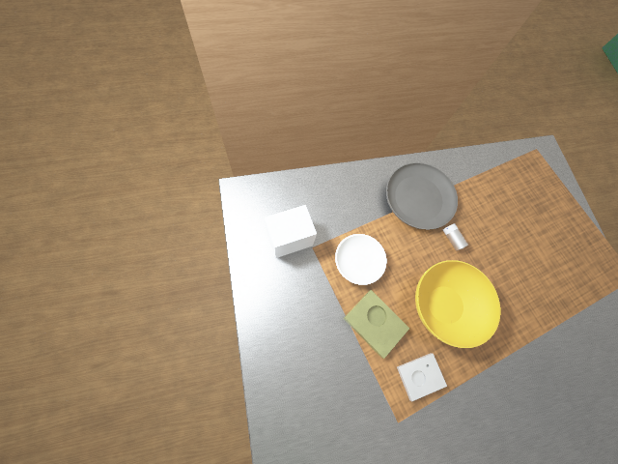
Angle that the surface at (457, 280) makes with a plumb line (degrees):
55
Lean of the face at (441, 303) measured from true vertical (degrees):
90
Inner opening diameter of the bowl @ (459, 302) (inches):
6
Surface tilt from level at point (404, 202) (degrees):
0
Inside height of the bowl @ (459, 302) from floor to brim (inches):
2
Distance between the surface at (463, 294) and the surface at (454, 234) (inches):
5
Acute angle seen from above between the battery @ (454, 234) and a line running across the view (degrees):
64
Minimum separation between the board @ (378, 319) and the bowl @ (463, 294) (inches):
1
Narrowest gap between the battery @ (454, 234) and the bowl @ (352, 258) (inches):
6
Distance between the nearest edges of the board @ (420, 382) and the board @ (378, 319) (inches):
1
